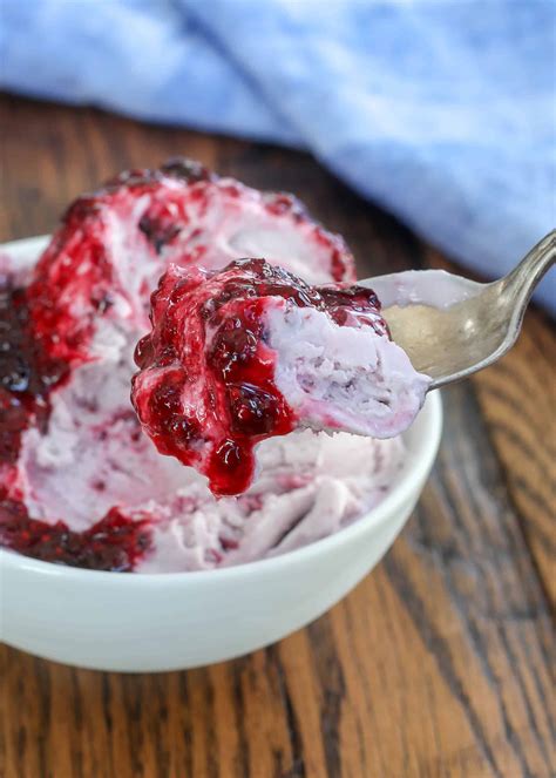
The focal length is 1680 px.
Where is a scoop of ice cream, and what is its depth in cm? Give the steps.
Pixel: (161, 237)
Endpoints: (27, 293), (302, 209)
Size in the image = √((302 - 27)² + (293 - 209)²) = 288 px
True size ≈ 6.1 cm
Distance = focal length × true size / size in the image = 1680 × 6.1 / 288 = 35.6 cm
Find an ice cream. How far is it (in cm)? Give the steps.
Pixel: (265, 367)
Endpoints: (136, 374), (425, 377)
Size in the image = √((425 - 136)² + (377 - 374)²) = 289 px
True size ≈ 5.1 cm
Distance = focal length × true size / size in the image = 1680 × 5.1 / 289 = 29.6 cm
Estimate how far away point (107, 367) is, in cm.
34.8
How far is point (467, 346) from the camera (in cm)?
31.5
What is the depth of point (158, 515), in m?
0.33
